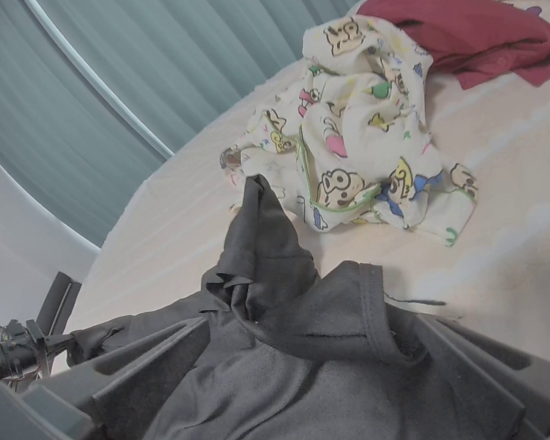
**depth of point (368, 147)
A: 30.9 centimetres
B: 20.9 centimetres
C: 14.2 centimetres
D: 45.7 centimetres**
C

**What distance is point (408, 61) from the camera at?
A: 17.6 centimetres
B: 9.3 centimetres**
A

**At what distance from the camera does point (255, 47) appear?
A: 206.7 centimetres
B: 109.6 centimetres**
B

